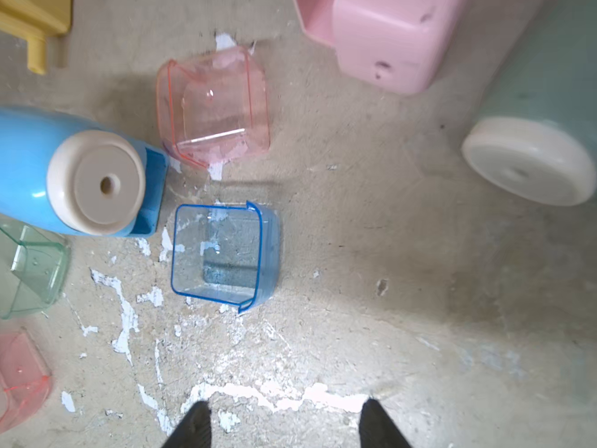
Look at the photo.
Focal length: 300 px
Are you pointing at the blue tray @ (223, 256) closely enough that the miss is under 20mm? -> No.
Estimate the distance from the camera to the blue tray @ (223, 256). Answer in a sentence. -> From where the picture was taken, the blue tray @ (223, 256) is about 199mm away.
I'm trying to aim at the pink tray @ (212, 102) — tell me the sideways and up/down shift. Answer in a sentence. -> Pointing the fingers straight at the pink tray @ (212, 102) calls for a shift of 48mm to the left and 77mm up.
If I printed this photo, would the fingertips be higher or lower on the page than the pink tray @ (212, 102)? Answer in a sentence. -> In the photo, the fingertips appear lower than the pink tray @ (212, 102).
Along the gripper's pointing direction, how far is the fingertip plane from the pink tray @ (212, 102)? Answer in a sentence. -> Along the tool axis, the pink tray @ (212, 102) sits beyond the tool tip by 156mm.
